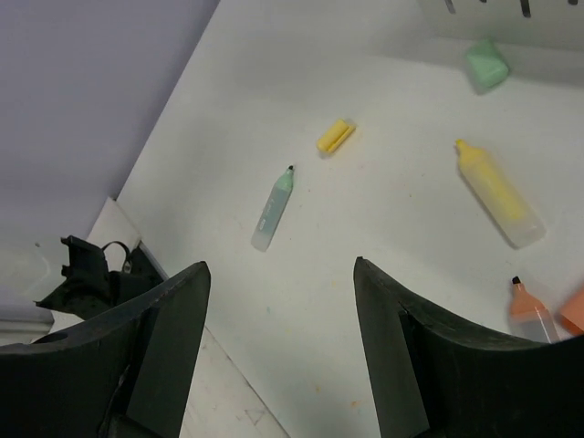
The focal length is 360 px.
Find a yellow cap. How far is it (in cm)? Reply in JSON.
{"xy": [341, 130], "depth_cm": 38.1}
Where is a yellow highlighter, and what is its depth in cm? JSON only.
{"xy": [509, 210], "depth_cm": 26.4}
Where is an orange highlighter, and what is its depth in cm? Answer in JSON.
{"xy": [532, 321], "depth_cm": 23.8}
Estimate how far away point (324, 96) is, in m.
0.43
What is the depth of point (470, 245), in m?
0.28
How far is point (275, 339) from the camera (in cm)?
37.7
